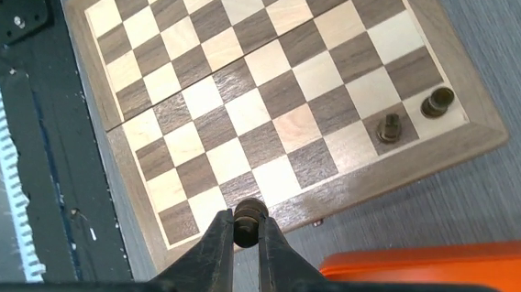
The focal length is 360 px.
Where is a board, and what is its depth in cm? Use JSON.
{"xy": [247, 77], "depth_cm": 29.0}
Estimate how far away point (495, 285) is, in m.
0.26
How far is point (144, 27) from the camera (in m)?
0.32
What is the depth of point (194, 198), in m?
0.30
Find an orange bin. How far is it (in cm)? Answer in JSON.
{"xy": [515, 272], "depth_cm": 25.1}
